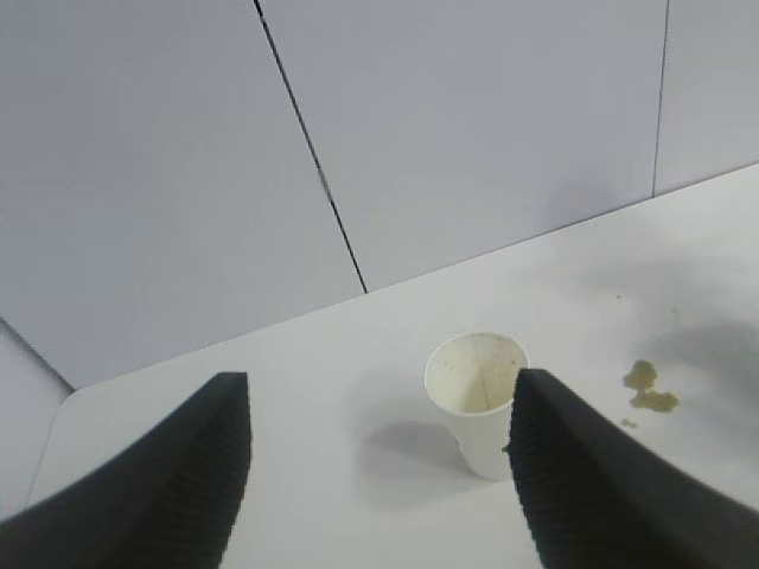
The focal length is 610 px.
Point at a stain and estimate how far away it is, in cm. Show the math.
Location: (642, 378)
Endpoints: (630, 370), (662, 412)
Size in the image = √((662 − 630)² + (412 − 370)²) = 53 px
Real size ≈ 5.1 cm
Depth = focal length × real size ÷ size in the image = 610 × 5.1 ÷ 53 = 58.7 cm
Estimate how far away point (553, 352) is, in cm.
65.3
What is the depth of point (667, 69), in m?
0.709
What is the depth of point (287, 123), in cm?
65.9
